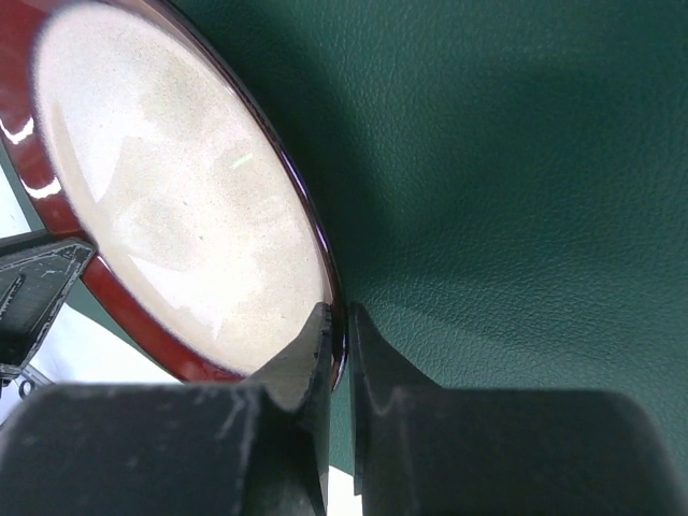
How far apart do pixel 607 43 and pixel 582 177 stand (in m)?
0.029

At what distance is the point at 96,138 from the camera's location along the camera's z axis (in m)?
0.183

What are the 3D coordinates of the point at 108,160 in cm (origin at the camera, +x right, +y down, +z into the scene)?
(-10.7, -4.5, 18.7)

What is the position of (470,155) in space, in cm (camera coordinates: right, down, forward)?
(3.4, -2.9, 11.4)

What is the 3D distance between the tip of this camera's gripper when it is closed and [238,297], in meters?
0.061

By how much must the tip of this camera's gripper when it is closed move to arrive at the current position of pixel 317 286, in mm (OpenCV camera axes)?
(-9, -8, 5)

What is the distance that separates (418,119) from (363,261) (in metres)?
0.055

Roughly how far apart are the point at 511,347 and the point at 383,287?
48 mm

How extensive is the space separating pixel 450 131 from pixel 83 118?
0.159 meters

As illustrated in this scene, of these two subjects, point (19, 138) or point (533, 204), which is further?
point (19, 138)

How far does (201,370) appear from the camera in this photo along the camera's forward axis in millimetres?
238

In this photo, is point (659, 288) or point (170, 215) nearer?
point (659, 288)

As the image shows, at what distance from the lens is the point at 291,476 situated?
5.7 centimetres

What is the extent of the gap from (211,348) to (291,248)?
0.353 feet

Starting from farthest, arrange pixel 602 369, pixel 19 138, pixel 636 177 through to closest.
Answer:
pixel 19 138 → pixel 602 369 → pixel 636 177

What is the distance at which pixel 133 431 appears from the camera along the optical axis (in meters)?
0.032

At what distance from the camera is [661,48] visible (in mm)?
84

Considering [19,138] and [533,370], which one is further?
[19,138]

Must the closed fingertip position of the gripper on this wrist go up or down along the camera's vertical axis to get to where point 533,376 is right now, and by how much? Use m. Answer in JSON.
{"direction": "down", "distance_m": 0.020}

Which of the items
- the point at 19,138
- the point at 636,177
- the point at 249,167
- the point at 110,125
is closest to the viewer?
the point at 636,177

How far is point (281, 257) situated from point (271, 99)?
56 millimetres

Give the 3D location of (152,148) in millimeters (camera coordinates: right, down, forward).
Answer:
(-77, -45, 166)

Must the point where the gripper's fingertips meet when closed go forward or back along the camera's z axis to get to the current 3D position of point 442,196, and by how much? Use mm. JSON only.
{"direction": "back", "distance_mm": 25}

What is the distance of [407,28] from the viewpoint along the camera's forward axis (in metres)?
0.109

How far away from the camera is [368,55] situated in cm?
11.8

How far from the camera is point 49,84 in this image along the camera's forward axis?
178mm

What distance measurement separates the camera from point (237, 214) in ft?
0.520
